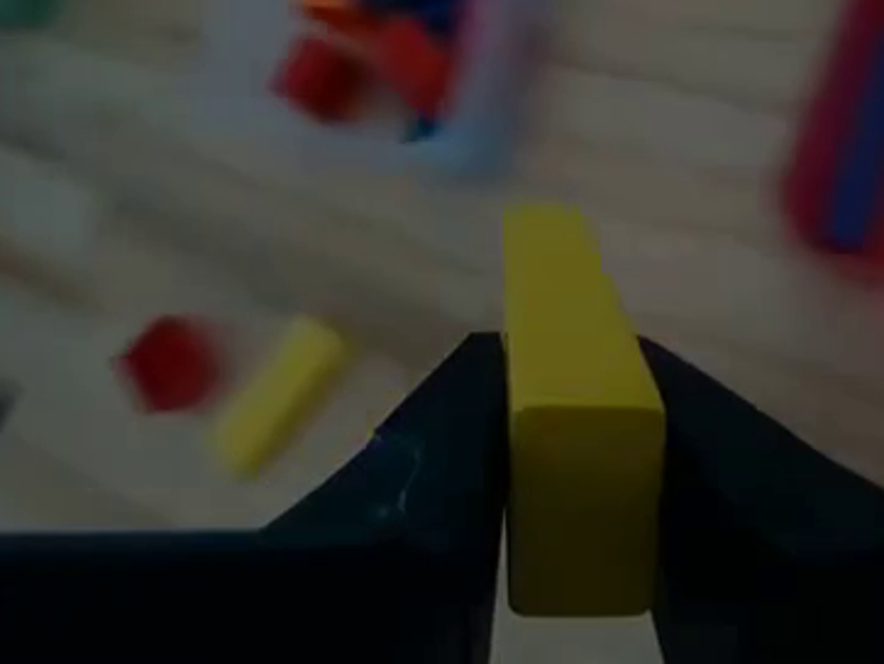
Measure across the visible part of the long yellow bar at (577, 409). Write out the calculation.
True size: about 1.5 cm
Endpoints: (510, 411), (664, 408)
Apparent size = sqrt((664 - 510)^2 + (411 - 408)^2) = 154 px
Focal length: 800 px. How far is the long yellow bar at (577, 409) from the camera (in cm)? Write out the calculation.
Depth = focal length * true size / apparent size = 800 * 1.5 / 154 = 7.8 cm
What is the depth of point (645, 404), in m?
0.079
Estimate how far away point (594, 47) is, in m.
0.336
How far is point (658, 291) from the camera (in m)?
0.303
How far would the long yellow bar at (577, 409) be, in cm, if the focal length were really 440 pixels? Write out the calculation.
Depth = focal length * true size / apparent size = 440 * 1.5 / 154 = 4.3 cm
